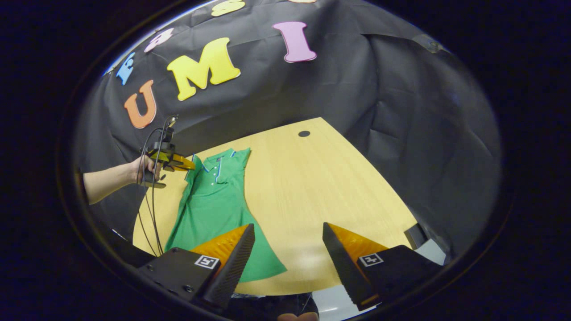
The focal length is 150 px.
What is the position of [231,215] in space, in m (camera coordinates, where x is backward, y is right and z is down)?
(-0.349, -0.151, 0.160)

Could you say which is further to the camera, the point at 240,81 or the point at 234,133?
the point at 234,133

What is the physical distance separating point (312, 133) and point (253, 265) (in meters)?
0.58

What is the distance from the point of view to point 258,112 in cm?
64.7

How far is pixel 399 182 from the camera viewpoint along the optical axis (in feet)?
2.16

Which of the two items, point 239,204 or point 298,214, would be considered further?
point 239,204

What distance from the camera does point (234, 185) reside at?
43.6cm

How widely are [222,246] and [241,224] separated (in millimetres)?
255

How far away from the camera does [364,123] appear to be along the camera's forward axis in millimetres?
711

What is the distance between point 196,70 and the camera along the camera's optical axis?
424 mm

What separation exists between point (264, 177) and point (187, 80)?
645 millimetres

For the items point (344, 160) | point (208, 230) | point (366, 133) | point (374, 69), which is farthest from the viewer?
point (366, 133)

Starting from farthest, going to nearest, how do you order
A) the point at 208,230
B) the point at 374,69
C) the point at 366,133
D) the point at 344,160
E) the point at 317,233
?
the point at 366,133, the point at 374,69, the point at 344,160, the point at 208,230, the point at 317,233

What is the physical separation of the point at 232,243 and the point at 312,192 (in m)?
0.29

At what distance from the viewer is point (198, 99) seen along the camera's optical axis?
0.53m

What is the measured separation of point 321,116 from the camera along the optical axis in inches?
27.69

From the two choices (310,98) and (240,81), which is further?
(310,98)

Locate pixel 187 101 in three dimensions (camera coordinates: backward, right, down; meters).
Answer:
(-0.518, -0.493, -0.351)

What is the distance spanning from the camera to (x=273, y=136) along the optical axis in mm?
666

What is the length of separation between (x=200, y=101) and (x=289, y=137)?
1.589ft

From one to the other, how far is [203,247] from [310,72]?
73.5 cm

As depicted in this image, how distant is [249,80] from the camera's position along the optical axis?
0.52 metres

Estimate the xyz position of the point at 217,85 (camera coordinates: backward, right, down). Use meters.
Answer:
(-0.507, -0.316, -0.411)
